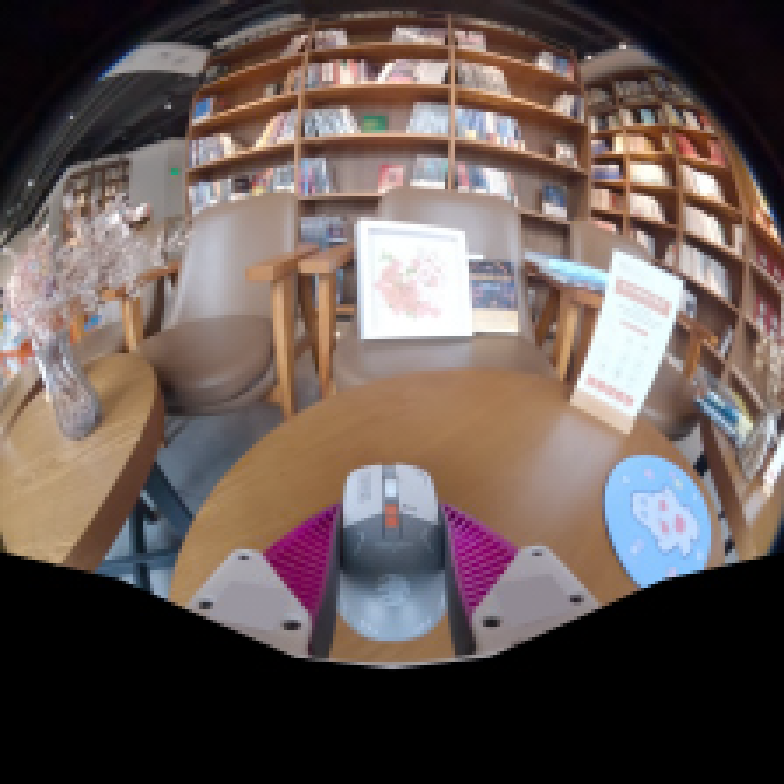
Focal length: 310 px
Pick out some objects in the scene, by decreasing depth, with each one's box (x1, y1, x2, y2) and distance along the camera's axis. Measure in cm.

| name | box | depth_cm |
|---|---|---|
| dark blue book | [542, 182, 567, 217] | 141.5 |
| brown leather chair | [332, 186, 556, 388] | 79.3 |
| dark blue book | [469, 259, 518, 332] | 77.7 |
| brown leather chair | [140, 192, 315, 416] | 71.0 |
| white framed floral picture | [354, 220, 472, 340] | 70.7 |
| white sign with wooden base | [570, 252, 682, 434] | 29.7 |

